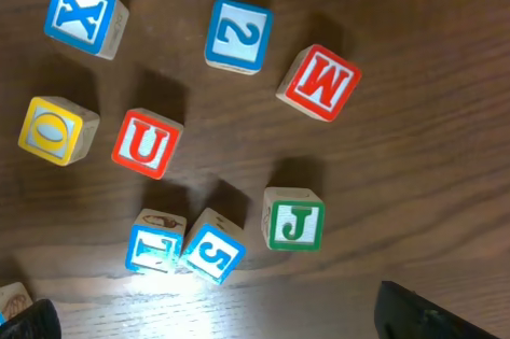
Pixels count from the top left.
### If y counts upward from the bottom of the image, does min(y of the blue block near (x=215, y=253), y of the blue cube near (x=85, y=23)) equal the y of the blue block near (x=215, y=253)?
Yes

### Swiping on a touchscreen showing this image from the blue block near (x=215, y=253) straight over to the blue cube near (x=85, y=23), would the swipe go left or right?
Left

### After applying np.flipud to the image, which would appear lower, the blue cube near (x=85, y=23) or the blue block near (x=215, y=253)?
The blue cube

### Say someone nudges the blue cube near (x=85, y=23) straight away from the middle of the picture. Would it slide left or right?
Left

